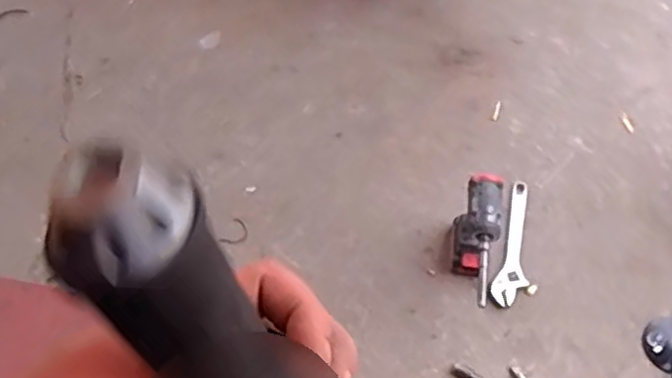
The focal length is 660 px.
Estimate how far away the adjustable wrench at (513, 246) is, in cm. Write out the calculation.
Edge pixels: (522, 182), (502, 308)
True span parallel to the image plane: about 27.2 cm
Span in pixels = sqrt((522 - 502)^2 + (308 - 182)^2) = 128 px
Distance = focal length * true span / span in pixels = 660 * 27.2 / 128 = 140.2 cm
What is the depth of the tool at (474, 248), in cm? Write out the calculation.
Edge pixels: (504, 184), (477, 300)
True span parallel to the image plane: about 23.3 cm
Span in pixels = sqrt((504 - 477)^2 + (300 - 184)^2) = 119 px
Distance = focal length * true span / span in pixels = 660 * 23.3 / 119 = 129.2 cm
